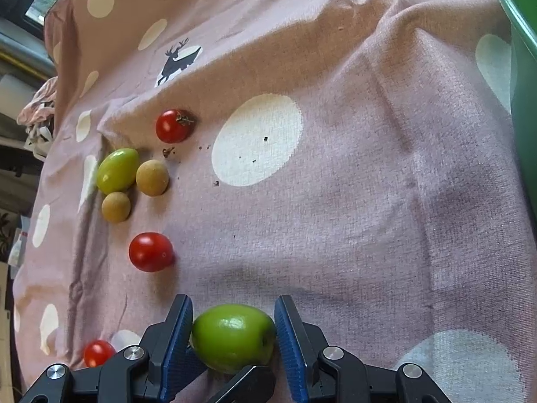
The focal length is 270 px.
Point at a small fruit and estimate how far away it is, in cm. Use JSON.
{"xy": [153, 174], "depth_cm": 18.9}
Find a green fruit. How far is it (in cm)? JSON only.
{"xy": [116, 174], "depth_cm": 21.1}
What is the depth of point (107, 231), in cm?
22.2
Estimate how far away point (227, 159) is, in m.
0.175
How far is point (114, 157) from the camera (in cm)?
21.0
